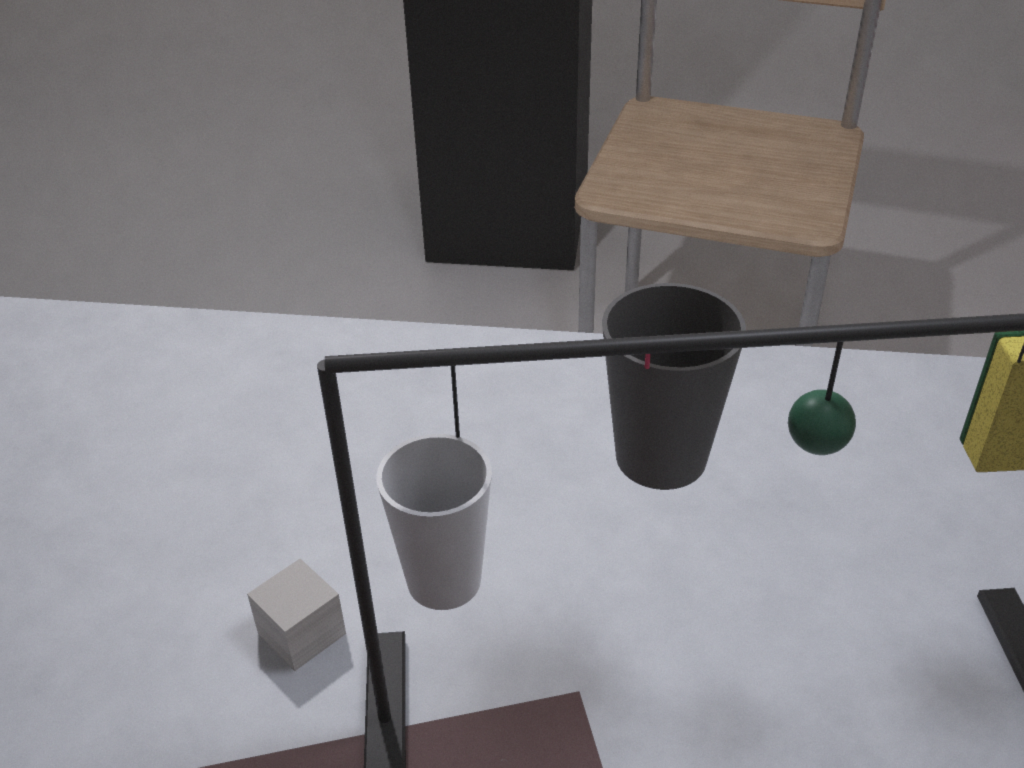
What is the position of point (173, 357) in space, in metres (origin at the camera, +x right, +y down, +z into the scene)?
(-0.363, -0.028, 1.200)

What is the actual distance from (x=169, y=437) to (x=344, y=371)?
550 mm

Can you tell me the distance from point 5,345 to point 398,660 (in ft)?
2.067

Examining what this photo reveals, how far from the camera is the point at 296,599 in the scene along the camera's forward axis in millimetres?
884

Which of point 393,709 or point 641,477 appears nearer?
point 641,477

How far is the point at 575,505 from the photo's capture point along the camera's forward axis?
1.025 m

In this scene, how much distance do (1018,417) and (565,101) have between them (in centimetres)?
165.9

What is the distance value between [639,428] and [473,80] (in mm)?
1670

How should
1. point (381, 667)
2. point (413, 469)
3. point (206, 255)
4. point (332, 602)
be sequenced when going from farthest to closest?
1. point (206, 255)
2. point (332, 602)
3. point (381, 667)
4. point (413, 469)

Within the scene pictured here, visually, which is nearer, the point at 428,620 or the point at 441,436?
the point at 441,436

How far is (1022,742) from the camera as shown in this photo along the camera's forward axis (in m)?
0.834

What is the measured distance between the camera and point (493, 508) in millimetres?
1024

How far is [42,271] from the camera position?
8.297 ft

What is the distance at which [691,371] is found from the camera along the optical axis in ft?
2.078

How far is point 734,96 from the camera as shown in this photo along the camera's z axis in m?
3.109

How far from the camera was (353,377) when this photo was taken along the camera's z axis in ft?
3.834

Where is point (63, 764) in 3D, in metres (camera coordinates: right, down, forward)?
(-0.335, 0.284, 0.836)

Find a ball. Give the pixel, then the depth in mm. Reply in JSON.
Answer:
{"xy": [821, 422], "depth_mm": 657}
